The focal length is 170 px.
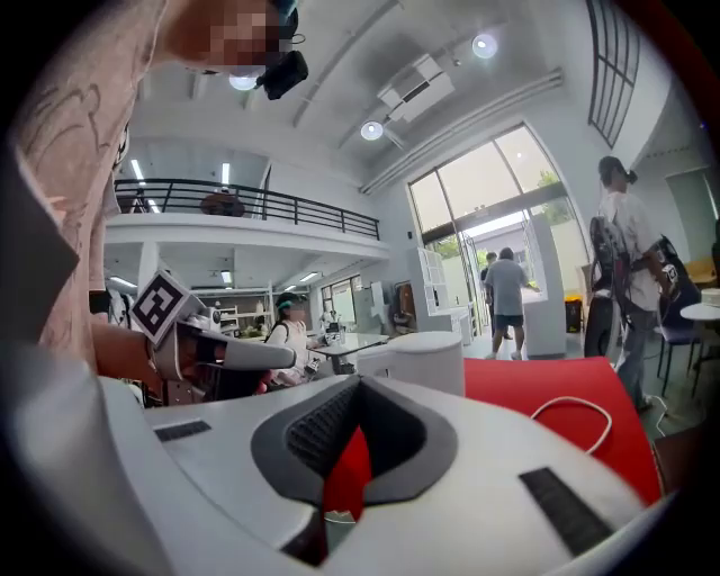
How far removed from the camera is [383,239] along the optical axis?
5.01 metres

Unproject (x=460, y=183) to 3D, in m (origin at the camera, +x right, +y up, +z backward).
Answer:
(2.608, 2.666, -3.649)

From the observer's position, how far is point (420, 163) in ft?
12.94

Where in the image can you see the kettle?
[422,361]

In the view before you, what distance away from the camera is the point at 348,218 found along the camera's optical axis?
4425 millimetres

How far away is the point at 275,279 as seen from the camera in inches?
231.42

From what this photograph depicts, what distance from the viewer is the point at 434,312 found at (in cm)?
296.1

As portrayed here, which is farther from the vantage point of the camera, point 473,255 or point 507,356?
point 473,255

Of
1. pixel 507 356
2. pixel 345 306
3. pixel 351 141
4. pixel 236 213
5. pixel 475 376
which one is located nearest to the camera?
pixel 475 376

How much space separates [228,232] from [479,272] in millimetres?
5538

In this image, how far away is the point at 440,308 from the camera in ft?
10.50

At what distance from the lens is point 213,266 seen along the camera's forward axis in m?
3.62

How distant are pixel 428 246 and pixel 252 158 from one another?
5.67 m

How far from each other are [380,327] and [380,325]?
0.06m

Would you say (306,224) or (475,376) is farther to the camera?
(306,224)

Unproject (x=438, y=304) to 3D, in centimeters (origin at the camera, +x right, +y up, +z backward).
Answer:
(152.9, -35.6, -315.6)

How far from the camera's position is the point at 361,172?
193.77 inches

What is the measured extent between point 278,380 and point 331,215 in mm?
4028
